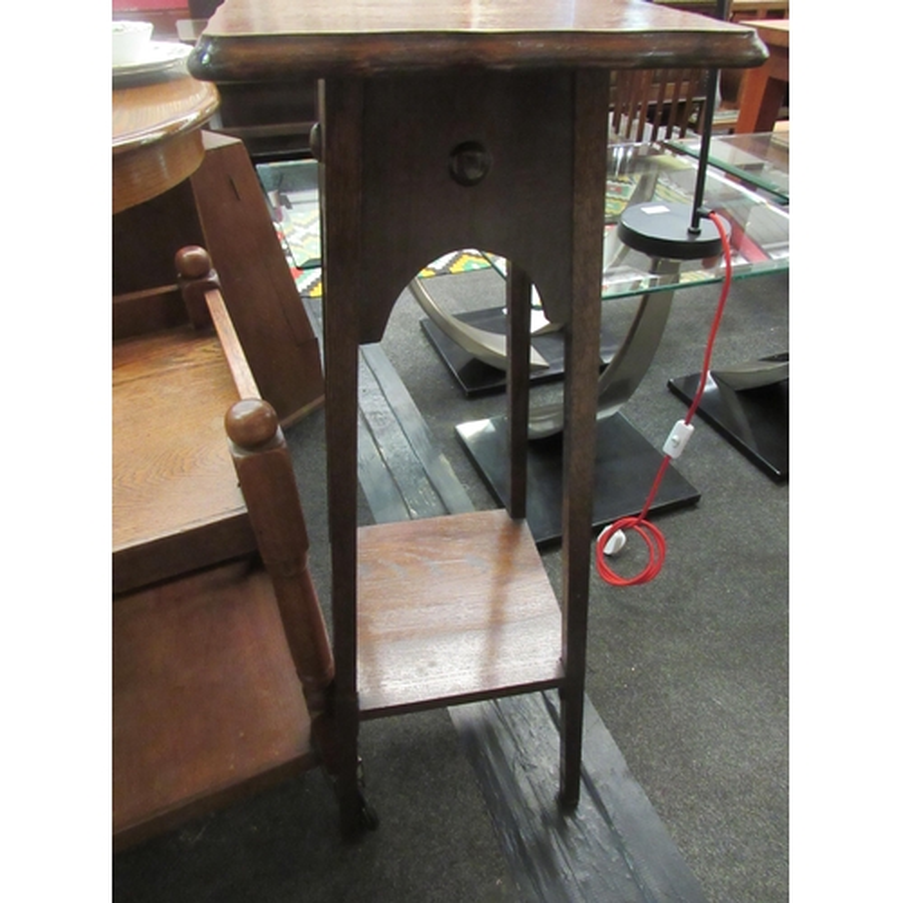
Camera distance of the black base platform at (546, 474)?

The depth is 131.0 cm.

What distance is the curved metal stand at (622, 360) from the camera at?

Estimated at 125.4 cm.

